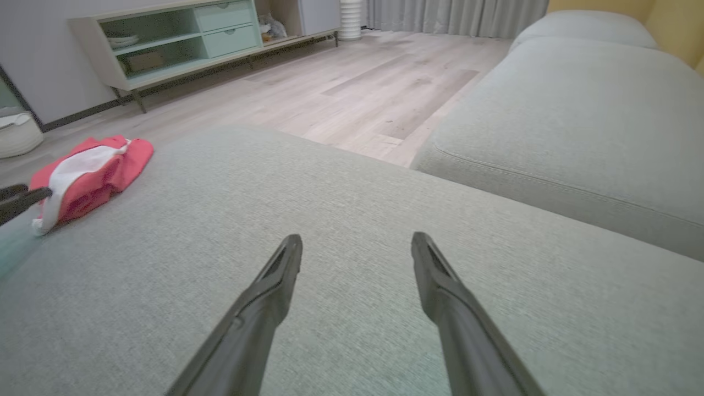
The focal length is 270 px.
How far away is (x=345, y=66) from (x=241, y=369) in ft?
7.91

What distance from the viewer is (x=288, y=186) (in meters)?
0.31

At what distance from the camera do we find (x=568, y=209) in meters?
0.36

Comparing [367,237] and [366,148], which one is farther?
[366,148]

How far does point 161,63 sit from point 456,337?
2.34m

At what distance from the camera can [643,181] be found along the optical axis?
0.34 meters

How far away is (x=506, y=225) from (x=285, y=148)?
0.30m

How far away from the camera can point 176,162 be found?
0.38 meters

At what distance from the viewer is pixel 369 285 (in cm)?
19.8

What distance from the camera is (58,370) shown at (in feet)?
0.56

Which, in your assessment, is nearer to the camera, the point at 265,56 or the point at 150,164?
the point at 150,164

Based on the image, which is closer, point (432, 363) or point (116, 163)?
point (432, 363)

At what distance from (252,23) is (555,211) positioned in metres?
2.28

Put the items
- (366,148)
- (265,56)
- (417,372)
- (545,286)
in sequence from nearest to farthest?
(417,372)
(545,286)
(366,148)
(265,56)

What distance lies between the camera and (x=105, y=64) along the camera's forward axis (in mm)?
1485

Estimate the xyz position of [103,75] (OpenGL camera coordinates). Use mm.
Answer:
(-1496, 875, -1556)

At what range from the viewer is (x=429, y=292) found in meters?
0.09

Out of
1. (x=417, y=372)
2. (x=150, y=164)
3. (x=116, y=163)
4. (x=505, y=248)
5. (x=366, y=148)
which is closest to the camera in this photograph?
(x=417, y=372)

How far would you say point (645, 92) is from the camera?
20.95 inches

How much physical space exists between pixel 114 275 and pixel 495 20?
365.4 cm

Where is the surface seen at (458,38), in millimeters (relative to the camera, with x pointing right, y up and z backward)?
(1108, 1902, -2788)

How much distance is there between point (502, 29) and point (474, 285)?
3.55 meters

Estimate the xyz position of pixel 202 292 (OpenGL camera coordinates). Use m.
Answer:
(-0.113, -0.055, -0.204)
